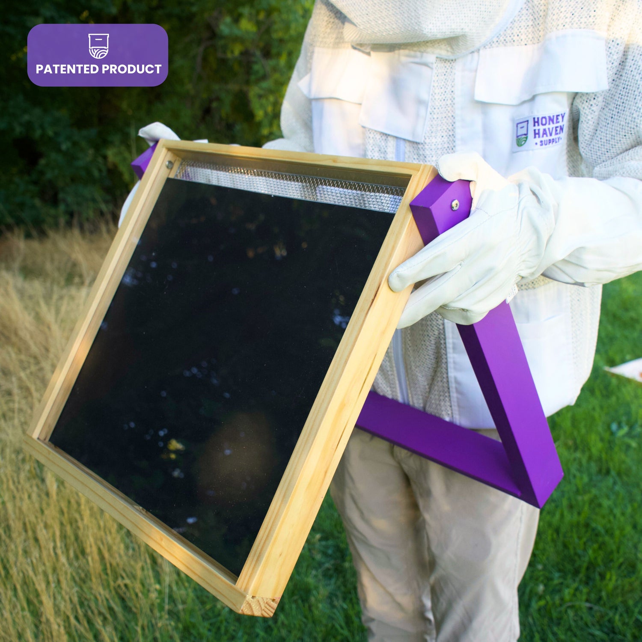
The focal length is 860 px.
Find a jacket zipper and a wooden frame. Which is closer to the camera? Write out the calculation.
Jacket zipper: pixel (398, 332), depth ≈ 116.0 cm
Wooden frame: pixel (326, 403), depth ≈ 84.2 cm
Comparison: 84.2 < 116.0
Answer: wooden frame
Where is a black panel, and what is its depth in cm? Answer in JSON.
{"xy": [218, 355], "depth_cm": 95.4}
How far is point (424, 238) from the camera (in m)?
0.878
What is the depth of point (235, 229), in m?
1.004
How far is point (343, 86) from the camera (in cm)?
118.8
